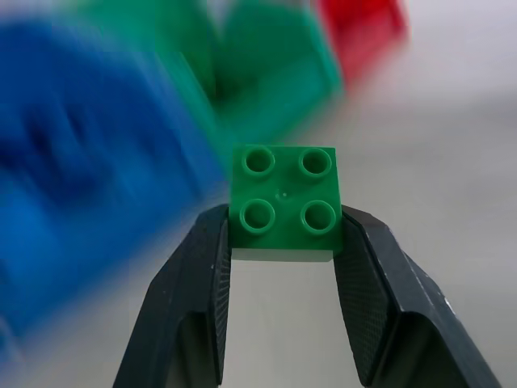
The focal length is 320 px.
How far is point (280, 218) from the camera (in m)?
0.09
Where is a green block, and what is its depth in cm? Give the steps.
Position in the image: (284, 203)
Edge pixels: (229, 202), (340, 202)
Apparent span = 340 − 229 = 111 px
Real span ≈ 3.2 cm
Depth = focal length × real span ÷ apparent span = 320 × 3.2 ÷ 111 = 9.2 cm
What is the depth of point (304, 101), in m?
0.21
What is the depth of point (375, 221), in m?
0.08
